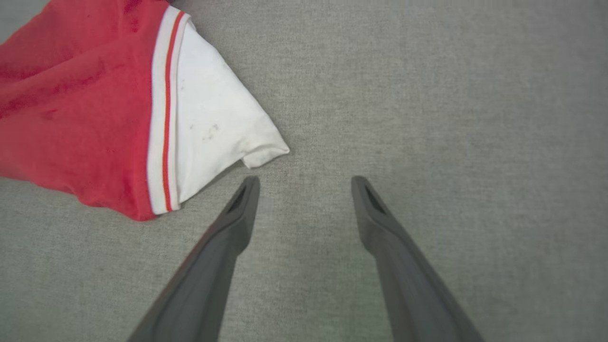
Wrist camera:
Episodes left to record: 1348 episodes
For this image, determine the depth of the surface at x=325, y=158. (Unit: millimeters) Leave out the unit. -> 151
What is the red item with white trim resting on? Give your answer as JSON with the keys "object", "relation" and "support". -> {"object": "red and white cloth item", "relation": "on", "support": "grey fabric-like surface"}
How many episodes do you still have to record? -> I still have 1348 episodes left to record.
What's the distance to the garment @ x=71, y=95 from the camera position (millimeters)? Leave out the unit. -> 162
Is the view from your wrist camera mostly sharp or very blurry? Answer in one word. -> Sharp
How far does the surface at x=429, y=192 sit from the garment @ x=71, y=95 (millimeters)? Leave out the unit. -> 256
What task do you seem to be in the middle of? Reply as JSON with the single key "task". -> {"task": "handling a piece of cloth"}
